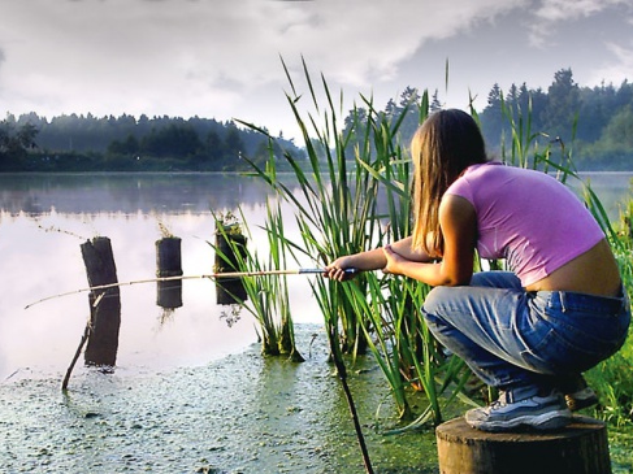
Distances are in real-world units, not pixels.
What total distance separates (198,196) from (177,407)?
3094cm

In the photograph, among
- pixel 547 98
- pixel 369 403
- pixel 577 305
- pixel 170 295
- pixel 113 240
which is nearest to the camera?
pixel 577 305

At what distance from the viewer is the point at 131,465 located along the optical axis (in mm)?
3173

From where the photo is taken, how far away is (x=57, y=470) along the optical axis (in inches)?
124

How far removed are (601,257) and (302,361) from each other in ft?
9.64

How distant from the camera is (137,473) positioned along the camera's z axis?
10.1 ft

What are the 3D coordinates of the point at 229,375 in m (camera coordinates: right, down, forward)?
(-0.49, 0.78, 4.70)

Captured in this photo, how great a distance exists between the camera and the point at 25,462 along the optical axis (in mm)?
3268

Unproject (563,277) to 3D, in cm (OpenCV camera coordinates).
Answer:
(62, 10, 209)

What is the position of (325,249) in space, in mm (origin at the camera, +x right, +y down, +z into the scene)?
(41, 59, 3797)

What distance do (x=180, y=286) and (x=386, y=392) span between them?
5.78m

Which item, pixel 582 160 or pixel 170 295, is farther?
pixel 582 160

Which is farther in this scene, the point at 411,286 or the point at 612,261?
the point at 411,286

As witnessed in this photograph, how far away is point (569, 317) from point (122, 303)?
665cm

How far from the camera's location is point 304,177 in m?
3.73

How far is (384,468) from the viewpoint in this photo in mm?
2999

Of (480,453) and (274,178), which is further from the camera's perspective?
(274,178)

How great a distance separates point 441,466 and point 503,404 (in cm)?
24

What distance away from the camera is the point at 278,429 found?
3.57 metres

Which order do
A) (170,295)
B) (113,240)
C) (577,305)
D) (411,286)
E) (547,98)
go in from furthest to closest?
1. (547,98)
2. (113,240)
3. (170,295)
4. (411,286)
5. (577,305)

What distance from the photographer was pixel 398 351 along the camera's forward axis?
3.85 metres

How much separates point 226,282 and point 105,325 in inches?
97.0

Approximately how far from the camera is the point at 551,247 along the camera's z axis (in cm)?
211
